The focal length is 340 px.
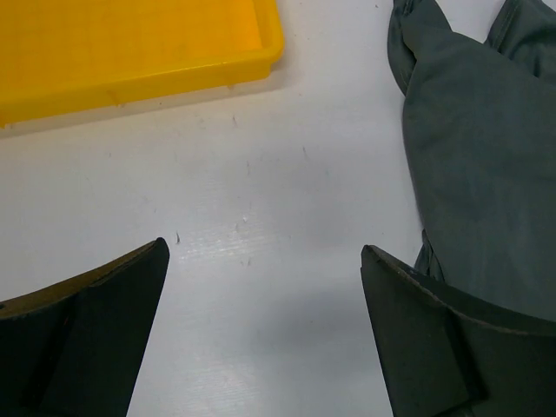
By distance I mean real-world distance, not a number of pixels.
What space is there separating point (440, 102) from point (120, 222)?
37.5cm

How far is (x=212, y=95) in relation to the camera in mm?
387

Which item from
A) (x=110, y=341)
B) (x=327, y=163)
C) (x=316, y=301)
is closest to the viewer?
(x=110, y=341)

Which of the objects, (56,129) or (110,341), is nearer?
(110,341)

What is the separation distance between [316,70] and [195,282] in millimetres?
274

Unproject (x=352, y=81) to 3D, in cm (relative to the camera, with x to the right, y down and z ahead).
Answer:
(8.8, -15.1, 39.4)

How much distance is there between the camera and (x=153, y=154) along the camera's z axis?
374mm

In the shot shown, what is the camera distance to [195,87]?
0.378 metres

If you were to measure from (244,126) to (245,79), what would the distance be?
53mm

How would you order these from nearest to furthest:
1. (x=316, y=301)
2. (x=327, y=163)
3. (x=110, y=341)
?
(x=110, y=341) < (x=316, y=301) < (x=327, y=163)

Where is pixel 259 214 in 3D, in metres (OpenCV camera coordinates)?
(-0.019, 0.004, 0.365)

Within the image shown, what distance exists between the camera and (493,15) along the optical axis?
413 millimetres

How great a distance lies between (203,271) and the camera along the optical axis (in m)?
0.353

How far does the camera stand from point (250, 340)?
0.342 m

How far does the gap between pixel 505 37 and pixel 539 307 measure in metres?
0.304

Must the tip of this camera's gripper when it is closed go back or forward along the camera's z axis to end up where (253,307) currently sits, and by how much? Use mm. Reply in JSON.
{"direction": "forward", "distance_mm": 198}

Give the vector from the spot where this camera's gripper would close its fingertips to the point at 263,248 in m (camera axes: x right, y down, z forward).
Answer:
(-0.008, 0.022, 0.209)

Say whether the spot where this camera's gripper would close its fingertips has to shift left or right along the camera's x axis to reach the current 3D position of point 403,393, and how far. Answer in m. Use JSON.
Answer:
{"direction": "right", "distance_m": 0.043}

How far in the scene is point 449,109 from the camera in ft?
1.246

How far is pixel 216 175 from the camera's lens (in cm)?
37.1

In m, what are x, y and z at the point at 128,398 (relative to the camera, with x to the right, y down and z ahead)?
(-0.050, 0.063, 0.113)

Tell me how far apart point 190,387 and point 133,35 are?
1.295ft

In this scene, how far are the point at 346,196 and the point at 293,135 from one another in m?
0.090

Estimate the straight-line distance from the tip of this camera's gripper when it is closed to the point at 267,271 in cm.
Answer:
21.0

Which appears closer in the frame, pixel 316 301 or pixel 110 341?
pixel 110 341

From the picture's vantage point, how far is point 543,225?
0.365 m
